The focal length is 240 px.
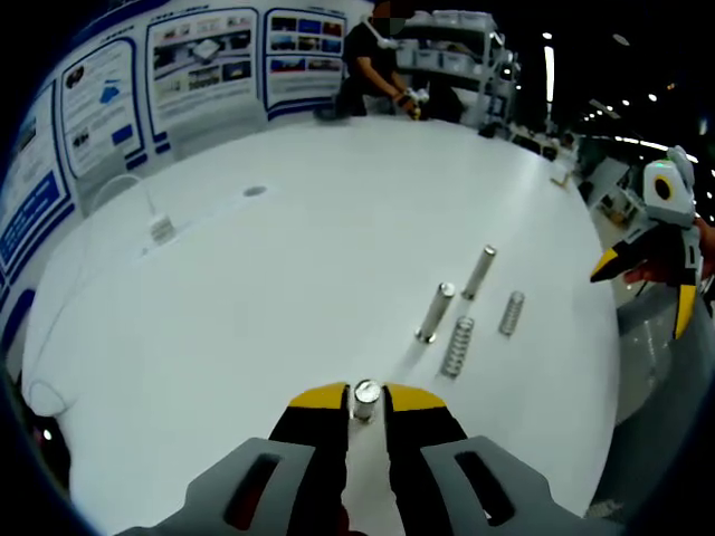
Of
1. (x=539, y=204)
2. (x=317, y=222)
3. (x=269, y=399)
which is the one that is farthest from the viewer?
(x=539, y=204)

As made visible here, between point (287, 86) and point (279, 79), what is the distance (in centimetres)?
11.2

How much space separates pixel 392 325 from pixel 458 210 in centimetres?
24.1

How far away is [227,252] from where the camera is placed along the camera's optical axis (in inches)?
9.58

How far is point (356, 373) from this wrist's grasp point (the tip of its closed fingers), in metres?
0.04

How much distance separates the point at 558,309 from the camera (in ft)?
0.66

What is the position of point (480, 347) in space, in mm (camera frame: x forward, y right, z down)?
(173, 99, 62)

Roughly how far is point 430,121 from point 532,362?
1555 millimetres

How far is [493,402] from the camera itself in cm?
13.8

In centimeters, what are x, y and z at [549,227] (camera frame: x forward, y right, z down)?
(34.0, 35.5, -8.8)

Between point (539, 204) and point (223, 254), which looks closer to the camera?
point (223, 254)

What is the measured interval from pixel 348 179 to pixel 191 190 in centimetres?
33.2

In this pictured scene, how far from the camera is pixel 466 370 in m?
0.16

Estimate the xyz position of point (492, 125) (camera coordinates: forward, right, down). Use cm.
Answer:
(108.8, 80.4, -91.2)

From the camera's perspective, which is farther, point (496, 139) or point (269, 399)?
point (496, 139)

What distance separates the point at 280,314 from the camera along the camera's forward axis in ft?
0.62

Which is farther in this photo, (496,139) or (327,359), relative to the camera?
(496,139)

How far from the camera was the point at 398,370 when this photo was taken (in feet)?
0.53

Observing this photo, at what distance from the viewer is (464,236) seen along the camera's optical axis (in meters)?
0.29

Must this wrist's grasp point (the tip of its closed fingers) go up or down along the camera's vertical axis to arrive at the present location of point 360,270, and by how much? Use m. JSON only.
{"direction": "up", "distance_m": 0.061}

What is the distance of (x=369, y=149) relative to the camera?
55.9cm

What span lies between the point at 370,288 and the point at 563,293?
0.818 feet

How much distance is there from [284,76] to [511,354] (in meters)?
2.40

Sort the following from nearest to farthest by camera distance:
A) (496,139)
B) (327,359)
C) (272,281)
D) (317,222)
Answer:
(327,359) < (272,281) < (317,222) < (496,139)

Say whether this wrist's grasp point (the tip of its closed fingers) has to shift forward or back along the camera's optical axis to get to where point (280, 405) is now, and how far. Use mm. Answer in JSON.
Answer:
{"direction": "forward", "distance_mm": 20}

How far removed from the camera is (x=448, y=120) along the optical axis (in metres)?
1.77

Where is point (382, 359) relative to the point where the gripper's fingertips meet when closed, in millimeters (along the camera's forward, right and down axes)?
(51, 12, 4)
